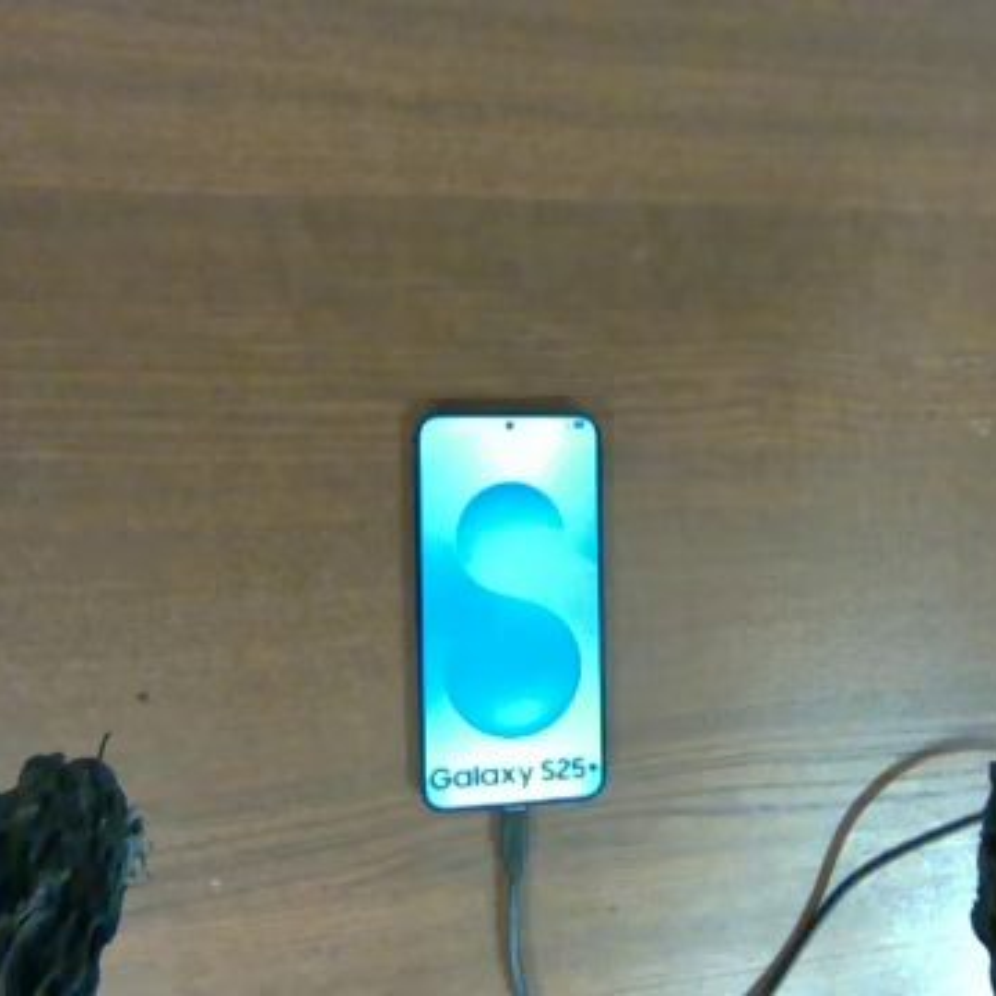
Is the phone more than 10 cm in width? no
What is the true length of the phone, not its size in pixels (centimeters)? Round it. Leave out the unit. 16
